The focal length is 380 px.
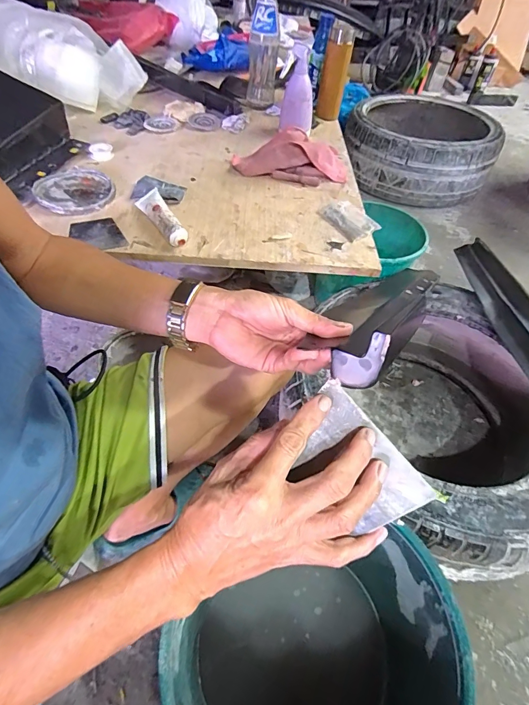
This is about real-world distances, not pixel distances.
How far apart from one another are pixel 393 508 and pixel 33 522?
339 millimetres

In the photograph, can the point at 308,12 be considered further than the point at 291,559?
Yes

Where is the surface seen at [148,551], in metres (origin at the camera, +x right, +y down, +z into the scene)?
(-0.081, 0.139, 0.265)

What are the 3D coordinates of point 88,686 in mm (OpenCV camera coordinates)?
(-270, 510, 582)

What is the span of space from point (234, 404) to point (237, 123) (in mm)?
833

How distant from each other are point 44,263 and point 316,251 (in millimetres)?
467

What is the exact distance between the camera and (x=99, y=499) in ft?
1.585

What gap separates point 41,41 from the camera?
0.913 meters

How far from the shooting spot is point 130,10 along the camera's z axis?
1364 mm

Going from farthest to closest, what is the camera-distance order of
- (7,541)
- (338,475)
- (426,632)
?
1. (426,632)
2. (7,541)
3. (338,475)

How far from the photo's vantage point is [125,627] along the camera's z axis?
251 millimetres

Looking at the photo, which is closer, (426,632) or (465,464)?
(426,632)

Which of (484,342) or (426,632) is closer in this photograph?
(426,632)

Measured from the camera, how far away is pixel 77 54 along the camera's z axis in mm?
933

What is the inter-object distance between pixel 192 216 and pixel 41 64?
0.643 meters

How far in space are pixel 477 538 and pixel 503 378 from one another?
557mm

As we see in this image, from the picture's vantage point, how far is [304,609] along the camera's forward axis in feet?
1.884

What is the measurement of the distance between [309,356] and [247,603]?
1.535 feet

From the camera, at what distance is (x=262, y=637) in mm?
552

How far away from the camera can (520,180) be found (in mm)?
1764

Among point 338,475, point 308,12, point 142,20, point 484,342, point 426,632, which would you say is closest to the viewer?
point 338,475

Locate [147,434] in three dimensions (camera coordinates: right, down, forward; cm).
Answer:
(-15.9, 11.0, 50.9)

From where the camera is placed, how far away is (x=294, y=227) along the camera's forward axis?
29.50 inches
